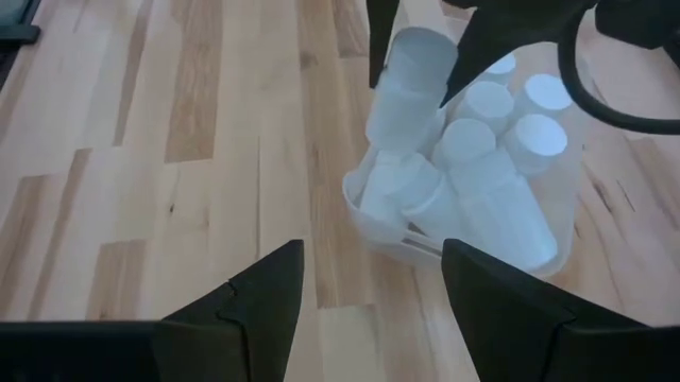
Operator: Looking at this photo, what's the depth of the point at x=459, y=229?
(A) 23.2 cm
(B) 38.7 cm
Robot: A
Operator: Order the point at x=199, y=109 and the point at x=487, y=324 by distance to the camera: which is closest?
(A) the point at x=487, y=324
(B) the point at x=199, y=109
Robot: A
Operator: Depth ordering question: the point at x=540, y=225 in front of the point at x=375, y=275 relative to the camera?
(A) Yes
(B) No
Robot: A
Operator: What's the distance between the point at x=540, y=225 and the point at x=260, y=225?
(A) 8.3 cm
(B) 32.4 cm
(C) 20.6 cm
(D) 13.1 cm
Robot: C
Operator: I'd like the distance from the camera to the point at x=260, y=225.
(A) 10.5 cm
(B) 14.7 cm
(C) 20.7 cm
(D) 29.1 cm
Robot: D
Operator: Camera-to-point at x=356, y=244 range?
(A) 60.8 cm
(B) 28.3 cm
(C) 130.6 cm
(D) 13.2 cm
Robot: B
